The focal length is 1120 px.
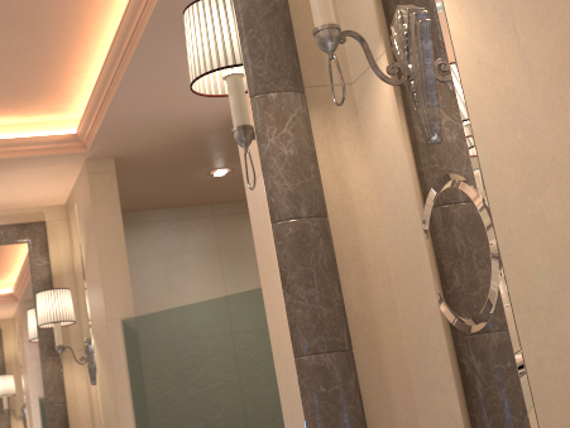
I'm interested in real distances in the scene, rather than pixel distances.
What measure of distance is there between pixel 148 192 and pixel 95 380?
312 mm

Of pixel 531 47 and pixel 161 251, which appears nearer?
pixel 531 47

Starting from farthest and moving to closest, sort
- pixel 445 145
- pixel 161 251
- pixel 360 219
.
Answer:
pixel 360 219 > pixel 161 251 > pixel 445 145

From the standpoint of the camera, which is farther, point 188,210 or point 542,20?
point 188,210

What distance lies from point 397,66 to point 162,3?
44 centimetres

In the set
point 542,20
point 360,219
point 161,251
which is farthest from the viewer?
point 360,219

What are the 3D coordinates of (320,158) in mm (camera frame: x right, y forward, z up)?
(59, 1926, 95)

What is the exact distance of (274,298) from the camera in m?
1.82

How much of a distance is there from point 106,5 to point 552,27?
0.79 metres

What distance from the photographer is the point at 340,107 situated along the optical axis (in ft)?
6.43

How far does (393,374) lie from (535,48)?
654mm

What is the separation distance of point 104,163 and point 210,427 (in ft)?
1.47

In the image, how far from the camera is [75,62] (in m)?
1.81

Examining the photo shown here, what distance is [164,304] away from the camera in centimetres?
176

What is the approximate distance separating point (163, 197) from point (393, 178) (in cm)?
38

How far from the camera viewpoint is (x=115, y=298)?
1.74m

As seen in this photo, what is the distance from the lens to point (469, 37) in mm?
1582

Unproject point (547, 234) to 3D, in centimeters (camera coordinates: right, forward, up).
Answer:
(33, 145, -2)

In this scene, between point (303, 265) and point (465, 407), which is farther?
point (303, 265)

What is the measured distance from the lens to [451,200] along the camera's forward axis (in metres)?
1.67

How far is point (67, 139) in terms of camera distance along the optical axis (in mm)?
1779

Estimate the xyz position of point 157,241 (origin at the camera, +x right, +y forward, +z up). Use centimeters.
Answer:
(-20, 178, -4)

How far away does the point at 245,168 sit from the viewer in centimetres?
186
